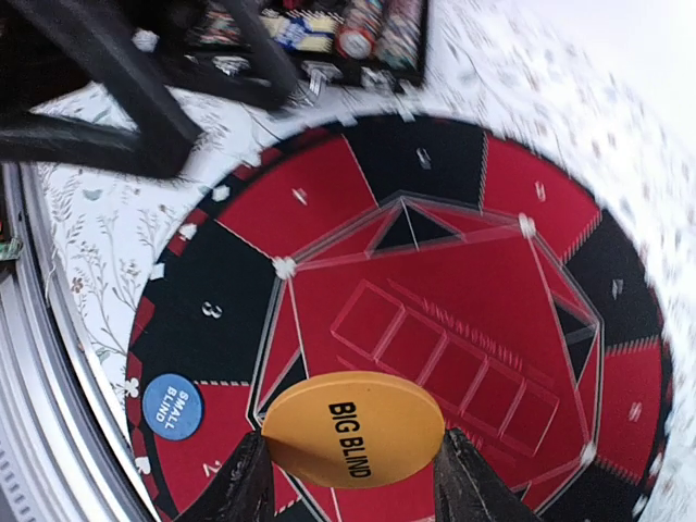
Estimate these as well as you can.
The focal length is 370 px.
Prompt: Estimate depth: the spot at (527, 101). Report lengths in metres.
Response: Approximately 0.362m.

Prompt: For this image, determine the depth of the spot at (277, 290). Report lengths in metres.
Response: Approximately 0.269m.

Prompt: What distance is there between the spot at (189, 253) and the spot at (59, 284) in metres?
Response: Approximately 0.144m.

